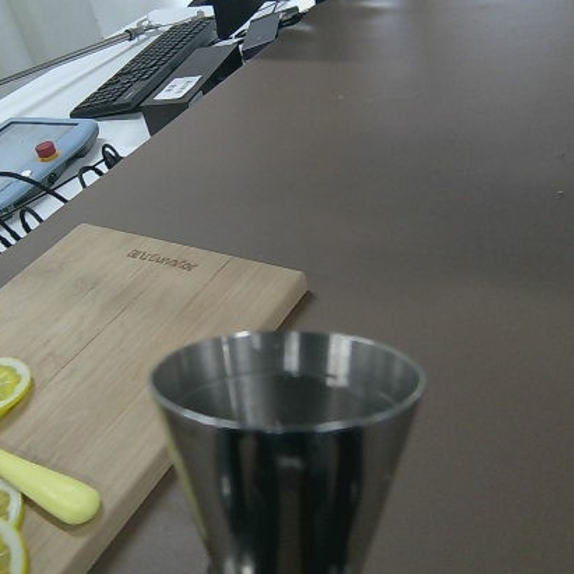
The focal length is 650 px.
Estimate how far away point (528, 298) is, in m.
0.417
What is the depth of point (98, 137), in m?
1.083
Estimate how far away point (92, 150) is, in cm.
104.5
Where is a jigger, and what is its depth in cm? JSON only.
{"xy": [289, 402], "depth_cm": 14.2}
